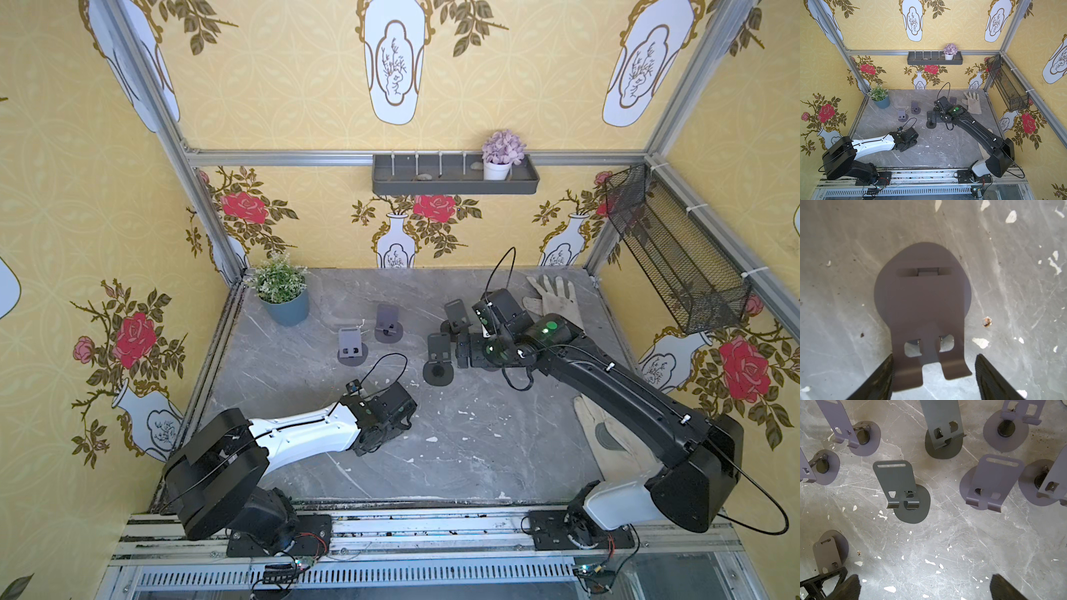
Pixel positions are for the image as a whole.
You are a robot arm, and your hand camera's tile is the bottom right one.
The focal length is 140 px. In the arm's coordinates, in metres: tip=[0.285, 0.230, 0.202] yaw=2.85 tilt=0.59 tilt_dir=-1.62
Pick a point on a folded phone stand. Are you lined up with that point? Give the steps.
Folded phone stand: pixel (827, 554)
Where the gripper would land: (938, 541)
Error right in the image ≈ -0.238 m
Error up in the image ≈ -0.030 m
Image right, in the arm's axes = (cos(yaw), sin(yaw)) = (cos(2.85), sin(2.85)) = (-0.958, 0.287)
Image up, in the arm's axes = (-sin(yaw), cos(yaw)) = (-0.287, -0.958)
Move = error right × image right + error up × image up = -0.238 × (-0.958, 0.287) + (-0.030) × (-0.287, -0.958) = (0.237, -0.040) m
Target = tip + move = (0.285, 0.230) + (0.237, -0.040) = (0.522, 0.190) m
Length of the move = √(0.237² + (-0.040)²) = 0.240 m
Lined up (within 0.02 m)? 0.240 ≥ 0.02, so no
